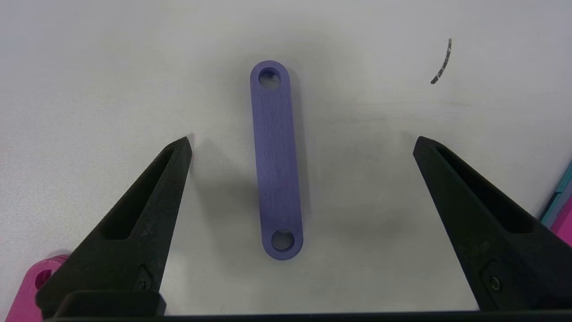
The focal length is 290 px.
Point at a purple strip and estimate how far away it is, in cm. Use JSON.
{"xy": [273, 117], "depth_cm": 12.8}
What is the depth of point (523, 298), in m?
0.067
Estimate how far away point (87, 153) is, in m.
0.129
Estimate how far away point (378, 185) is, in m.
0.138
